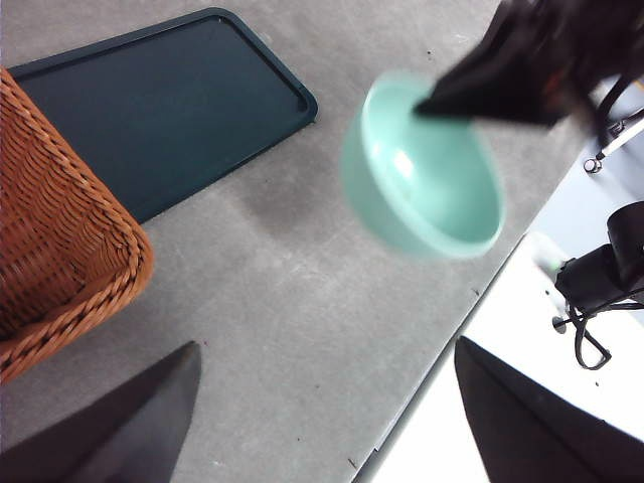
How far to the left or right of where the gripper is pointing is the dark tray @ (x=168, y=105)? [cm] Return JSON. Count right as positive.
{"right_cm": -15}
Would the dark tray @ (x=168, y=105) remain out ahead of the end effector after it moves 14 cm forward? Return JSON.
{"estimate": true}
